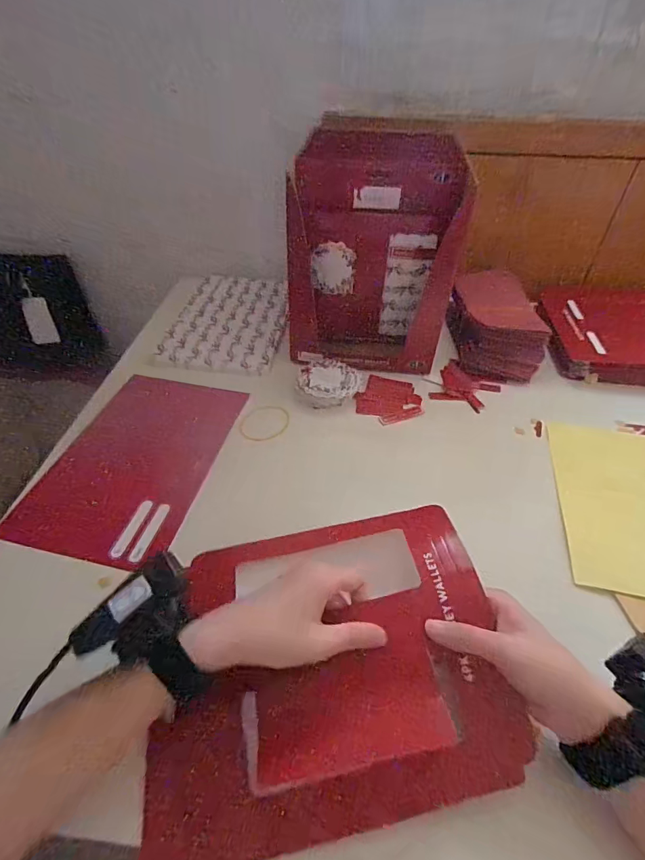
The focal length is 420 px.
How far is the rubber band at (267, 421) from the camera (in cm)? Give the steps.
Opposite edges: (239, 424), (289, 423)
Real span ≈ 6.2 cm
Apparent span = √((289 - 239)² + (424 - 423)²) = 50 px
Distance from the camera = focal length × real span / apparent span = 420 × 6.2 / 50 = 52.1 cm
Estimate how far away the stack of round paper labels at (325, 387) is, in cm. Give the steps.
Opposite edges: (295, 384), (363, 384)
Real span ≈ 8.9 cm
Apparent span = 363 - 295 = 68 px
Distance from the camera = focal length × real span / apparent span = 420 × 8.9 / 68 = 55.0 cm
